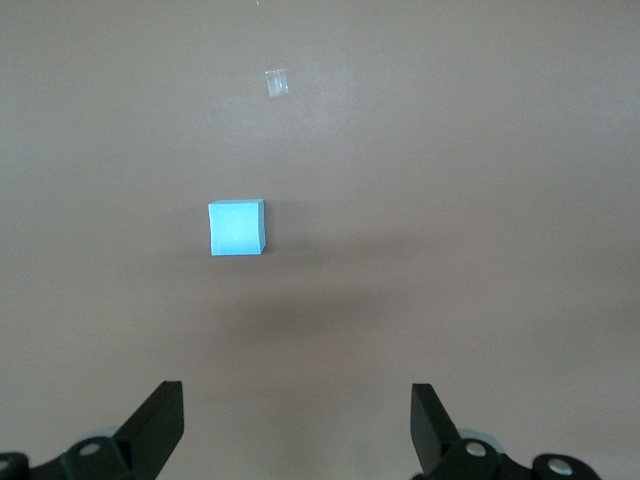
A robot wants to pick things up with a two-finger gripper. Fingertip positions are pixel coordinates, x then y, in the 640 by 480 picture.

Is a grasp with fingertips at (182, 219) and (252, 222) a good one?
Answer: No

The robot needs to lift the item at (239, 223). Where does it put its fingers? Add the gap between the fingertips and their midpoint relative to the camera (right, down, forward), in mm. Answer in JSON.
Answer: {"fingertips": [[208, 226], [270, 224]], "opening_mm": 75, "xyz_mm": [-101, -23, 469]}

